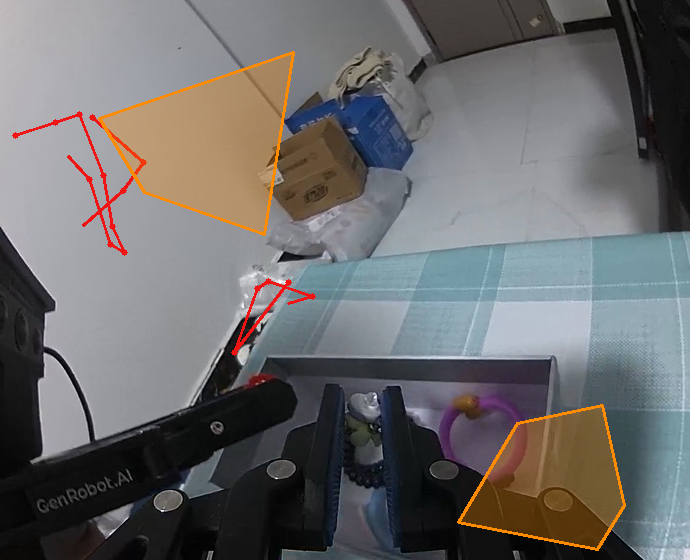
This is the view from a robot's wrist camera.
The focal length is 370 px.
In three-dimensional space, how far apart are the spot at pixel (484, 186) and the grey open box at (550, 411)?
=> 101.2 centimeters
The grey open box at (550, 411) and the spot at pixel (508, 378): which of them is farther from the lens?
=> The spot at pixel (508, 378)
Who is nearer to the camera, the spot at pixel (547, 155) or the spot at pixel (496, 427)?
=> The spot at pixel (496, 427)
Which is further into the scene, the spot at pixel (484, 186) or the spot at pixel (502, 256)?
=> The spot at pixel (484, 186)
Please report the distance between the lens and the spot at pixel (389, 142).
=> 126.4 centimeters
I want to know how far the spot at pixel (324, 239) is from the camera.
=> 105.8 centimeters
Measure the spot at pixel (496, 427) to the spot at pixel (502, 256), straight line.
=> 13.6 centimeters
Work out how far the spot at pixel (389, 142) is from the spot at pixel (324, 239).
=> 48.1 centimeters
